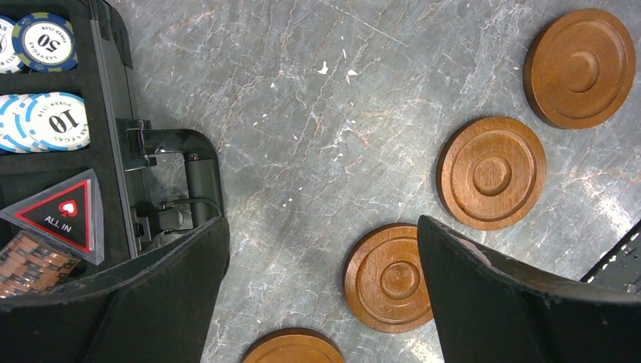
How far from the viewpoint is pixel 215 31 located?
267 mm

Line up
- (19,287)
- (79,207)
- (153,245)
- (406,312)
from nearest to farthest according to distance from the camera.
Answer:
(19,287) → (79,207) → (153,245) → (406,312)

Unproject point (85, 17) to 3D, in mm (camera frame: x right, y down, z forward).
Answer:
(-155, -107, 208)

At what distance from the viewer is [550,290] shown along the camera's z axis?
2.66 inches

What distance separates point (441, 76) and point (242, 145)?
191 mm

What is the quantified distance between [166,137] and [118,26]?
0.282ft

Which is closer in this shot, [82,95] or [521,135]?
[82,95]

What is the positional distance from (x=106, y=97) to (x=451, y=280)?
0.23m

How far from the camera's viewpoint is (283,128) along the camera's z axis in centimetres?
28.6

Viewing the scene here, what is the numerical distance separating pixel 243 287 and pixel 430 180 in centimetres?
20.3

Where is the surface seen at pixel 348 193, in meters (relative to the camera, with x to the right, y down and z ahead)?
(0.021, 0.011, 0.303)

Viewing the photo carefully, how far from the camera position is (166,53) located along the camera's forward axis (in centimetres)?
26.5

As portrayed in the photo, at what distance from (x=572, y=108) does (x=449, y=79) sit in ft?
0.41

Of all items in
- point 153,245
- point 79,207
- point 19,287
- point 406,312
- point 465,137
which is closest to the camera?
point 19,287

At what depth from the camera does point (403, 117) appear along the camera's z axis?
0.30 meters

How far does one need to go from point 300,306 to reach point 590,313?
288mm

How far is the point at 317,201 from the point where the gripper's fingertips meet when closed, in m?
0.15

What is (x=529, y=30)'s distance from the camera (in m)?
0.30

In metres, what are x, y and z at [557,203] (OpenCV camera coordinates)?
(0.240, 0.022, 0.335)

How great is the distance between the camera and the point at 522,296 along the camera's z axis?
69 millimetres

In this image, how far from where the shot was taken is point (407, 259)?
0.31 metres

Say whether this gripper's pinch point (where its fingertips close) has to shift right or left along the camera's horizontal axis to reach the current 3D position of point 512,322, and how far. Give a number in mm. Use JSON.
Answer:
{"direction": "right", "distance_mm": 44}

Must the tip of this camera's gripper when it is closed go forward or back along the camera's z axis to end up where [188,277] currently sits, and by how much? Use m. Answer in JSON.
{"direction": "back", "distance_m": 0.044}

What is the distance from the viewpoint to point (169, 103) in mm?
271

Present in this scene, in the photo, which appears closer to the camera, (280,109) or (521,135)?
(280,109)

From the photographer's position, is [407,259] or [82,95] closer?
[82,95]

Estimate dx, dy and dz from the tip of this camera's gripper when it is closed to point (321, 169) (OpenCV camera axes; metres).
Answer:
(-0.002, -0.030, 0.147)
